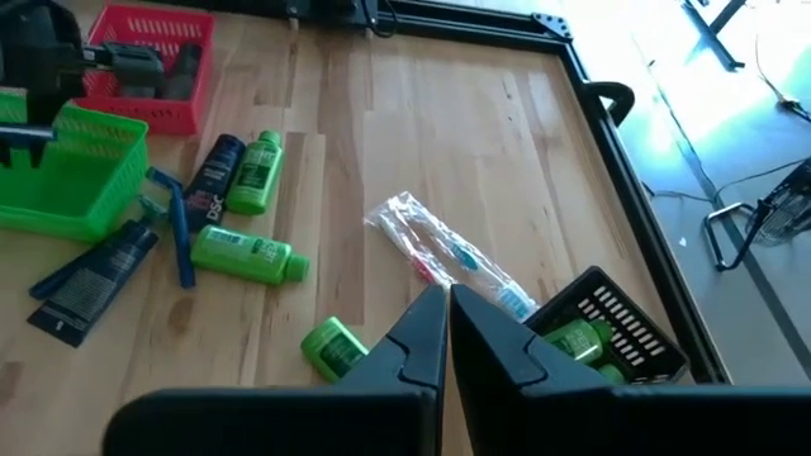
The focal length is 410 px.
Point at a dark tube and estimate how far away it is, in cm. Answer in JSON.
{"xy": [66, 317], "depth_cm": 31.4}
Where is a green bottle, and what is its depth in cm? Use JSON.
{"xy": [257, 259], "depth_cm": 35.3}
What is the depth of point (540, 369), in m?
0.062
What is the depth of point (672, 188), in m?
1.833
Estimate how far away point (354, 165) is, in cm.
46.1
